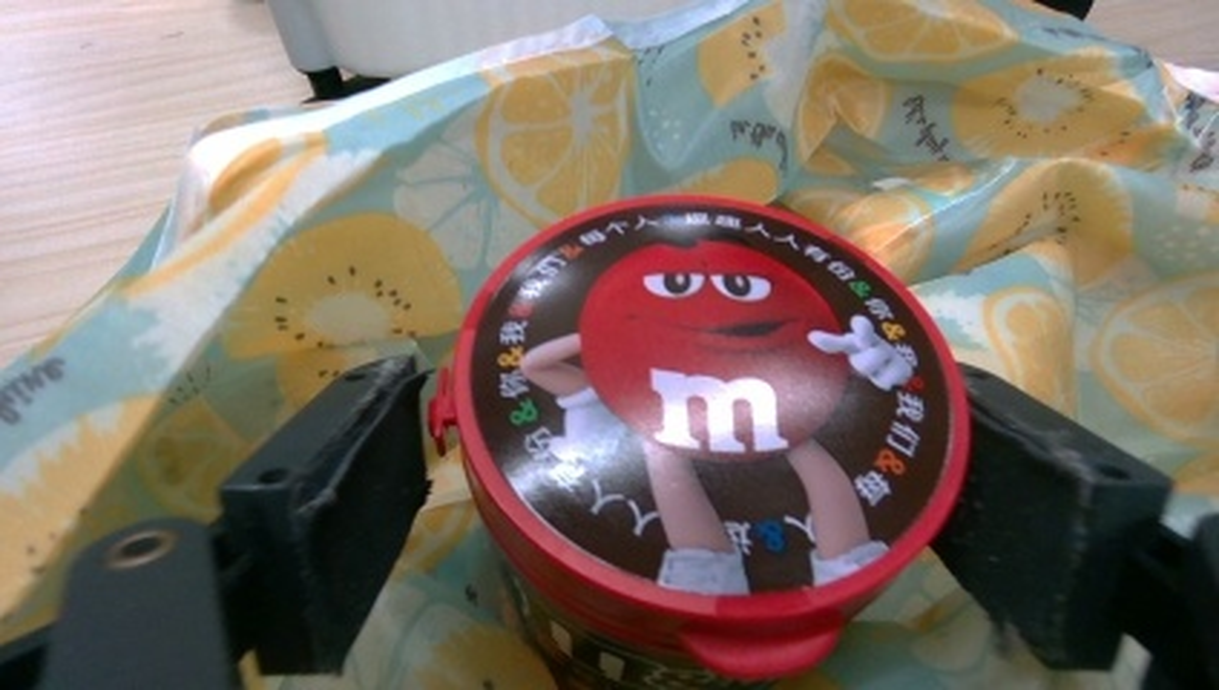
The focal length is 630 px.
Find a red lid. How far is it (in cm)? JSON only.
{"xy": [714, 409], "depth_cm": 7.1}
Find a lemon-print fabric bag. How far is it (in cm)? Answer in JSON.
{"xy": [976, 136], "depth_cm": 17.7}
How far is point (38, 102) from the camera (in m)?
0.236
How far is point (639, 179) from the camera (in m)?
0.150
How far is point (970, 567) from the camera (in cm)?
7.9
